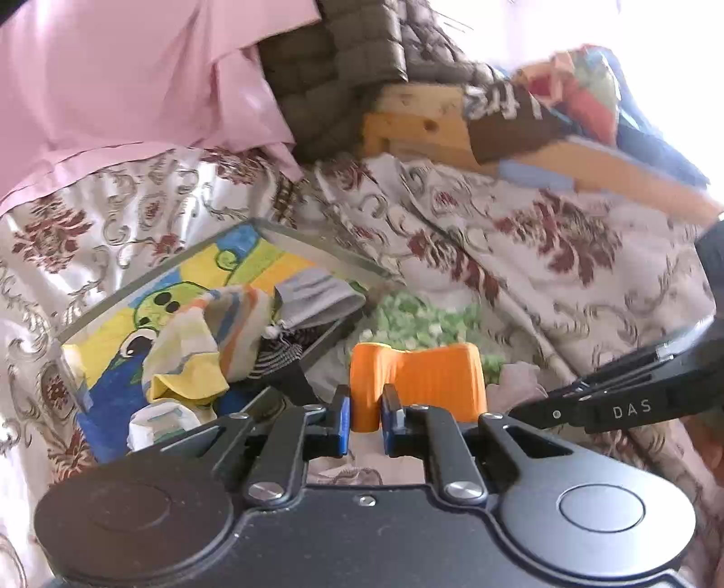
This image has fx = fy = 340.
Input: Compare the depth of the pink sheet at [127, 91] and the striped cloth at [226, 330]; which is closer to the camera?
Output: striped cloth
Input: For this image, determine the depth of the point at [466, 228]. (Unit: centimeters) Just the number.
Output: 41.6
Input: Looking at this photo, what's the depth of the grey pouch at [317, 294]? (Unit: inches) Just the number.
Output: 13.3
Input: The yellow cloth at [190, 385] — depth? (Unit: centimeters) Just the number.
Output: 24.8
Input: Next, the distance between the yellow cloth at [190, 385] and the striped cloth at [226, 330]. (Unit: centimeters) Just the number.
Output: 6.5
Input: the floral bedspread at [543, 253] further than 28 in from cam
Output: No
